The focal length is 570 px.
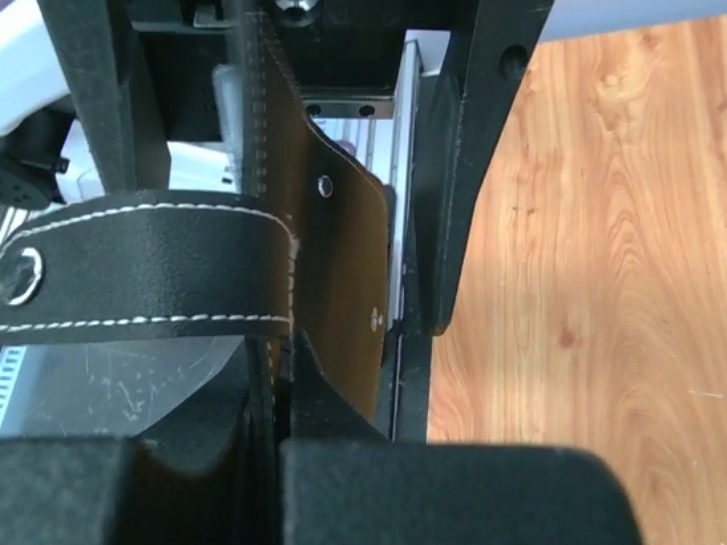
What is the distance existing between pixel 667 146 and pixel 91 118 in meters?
0.55

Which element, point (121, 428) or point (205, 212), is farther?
point (121, 428)

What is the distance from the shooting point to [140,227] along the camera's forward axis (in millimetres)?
86

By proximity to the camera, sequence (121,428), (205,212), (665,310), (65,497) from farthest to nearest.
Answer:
1. (121,428)
2. (665,310)
3. (205,212)
4. (65,497)

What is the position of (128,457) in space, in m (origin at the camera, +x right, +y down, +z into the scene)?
(-0.014, 0.011, 0.033)

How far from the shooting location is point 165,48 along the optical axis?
160 millimetres

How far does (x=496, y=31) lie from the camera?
14.8 cm

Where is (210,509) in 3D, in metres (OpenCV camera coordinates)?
(-0.013, 0.020, 0.047)

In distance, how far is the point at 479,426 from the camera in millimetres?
499

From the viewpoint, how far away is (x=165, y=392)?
0.59 metres

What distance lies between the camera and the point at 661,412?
469 millimetres

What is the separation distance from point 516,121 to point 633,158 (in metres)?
0.12

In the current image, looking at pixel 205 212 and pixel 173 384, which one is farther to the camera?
pixel 173 384

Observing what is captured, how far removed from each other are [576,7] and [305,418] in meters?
0.67

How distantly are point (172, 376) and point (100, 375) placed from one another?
0.10 metres

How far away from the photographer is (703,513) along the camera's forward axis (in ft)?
1.43

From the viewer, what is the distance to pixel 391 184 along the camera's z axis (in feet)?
2.06

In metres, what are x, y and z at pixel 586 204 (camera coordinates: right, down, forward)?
(0.207, -0.064, 0.558)

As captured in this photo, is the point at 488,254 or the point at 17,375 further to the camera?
the point at 17,375

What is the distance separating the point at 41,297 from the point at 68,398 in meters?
0.62

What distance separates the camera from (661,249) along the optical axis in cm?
52.3

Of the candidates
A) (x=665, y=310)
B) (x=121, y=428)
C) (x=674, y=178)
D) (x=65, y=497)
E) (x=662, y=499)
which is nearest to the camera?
(x=65, y=497)

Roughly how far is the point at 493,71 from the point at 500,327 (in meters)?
0.40
